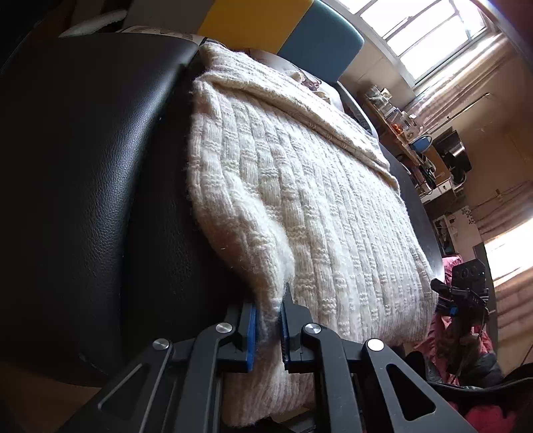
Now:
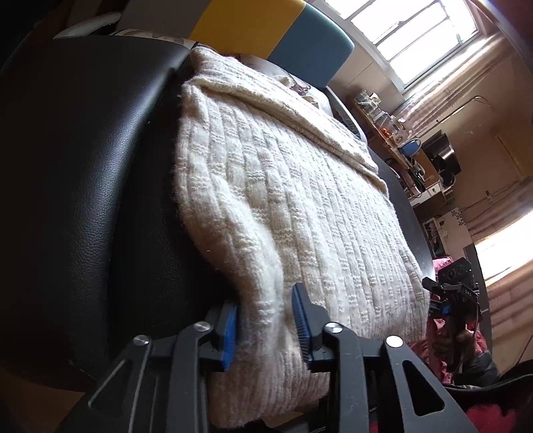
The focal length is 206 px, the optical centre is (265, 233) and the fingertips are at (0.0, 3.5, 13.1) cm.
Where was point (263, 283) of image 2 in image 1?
[277, 280]
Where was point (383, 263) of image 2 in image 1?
[394, 261]
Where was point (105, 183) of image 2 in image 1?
[117, 180]
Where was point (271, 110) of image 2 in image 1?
[283, 106]
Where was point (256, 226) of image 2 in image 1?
[270, 223]
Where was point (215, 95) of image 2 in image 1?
[226, 91]
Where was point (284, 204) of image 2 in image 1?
[298, 201]
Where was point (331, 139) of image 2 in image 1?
[343, 135]
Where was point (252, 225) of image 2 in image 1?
[266, 222]
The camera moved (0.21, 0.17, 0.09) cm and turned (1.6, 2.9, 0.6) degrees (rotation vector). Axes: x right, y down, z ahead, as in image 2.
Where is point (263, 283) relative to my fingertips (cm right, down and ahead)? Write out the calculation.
In image 1: (277, 280)
Lens distortion: small
Without the rotation = (277, 280) rotated by (-1.6, -2.9, -0.6) degrees = (267, 286)
Shift in x = 267 − 263 = 4 px, too small to triangulate
Depth ≈ 10.9 cm
Right of the camera = (x − centre x) × depth / focal length = (263 − 265) × 10.9 / 206 = -0.1 cm
Down from the camera = (y − centre y) × depth / focal length = (283 − 233) × 10.9 / 206 = 2.6 cm
Offset = (right, down, depth) − fingertips = (-0.1, 2.6, 10.9) − (0.0, 3.5, 13.1) = (-0.1, -0.9, -2.2) cm
If I closed now, would that point be between the fingertips? maybe
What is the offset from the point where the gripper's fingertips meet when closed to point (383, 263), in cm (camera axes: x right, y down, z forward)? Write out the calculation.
In image 1: (394, 261)
Lens distortion: too large to triangulate
Depth ≈ 22.5 cm
Right of the camera ≈ 14.7 cm
Down from the camera ≈ 3.8 cm
Offset = (right, down, depth) − fingertips = (14.7, 3.8, 22.5) − (0.0, 3.5, 13.1) = (14.7, 0.3, 9.4) cm
If I closed now, would that point be between the fingertips? no
